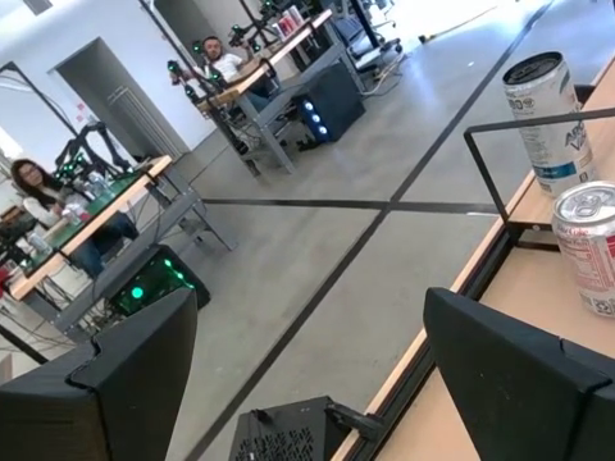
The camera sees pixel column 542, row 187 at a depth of 54cm.
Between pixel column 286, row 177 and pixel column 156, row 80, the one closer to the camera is pixel column 286, row 177.
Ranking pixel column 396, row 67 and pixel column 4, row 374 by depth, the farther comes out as pixel column 396, row 67.
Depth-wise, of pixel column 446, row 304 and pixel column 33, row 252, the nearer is pixel column 446, row 304.
